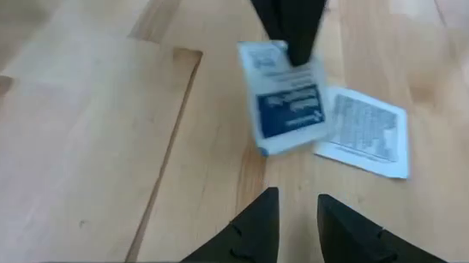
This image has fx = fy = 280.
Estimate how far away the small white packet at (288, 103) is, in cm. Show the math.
Real size ≈ 4.6 cm
Edges: (278, 41), (296, 145)
Size in the image = √((296 - 278)² + (145 - 41)²) = 106 px
Distance from the camera = focal length × real size / size in the image = 280 × 4.6 / 106 = 12.2 cm
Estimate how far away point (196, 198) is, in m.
0.117
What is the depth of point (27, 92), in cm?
13.0
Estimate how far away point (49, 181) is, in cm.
11.0
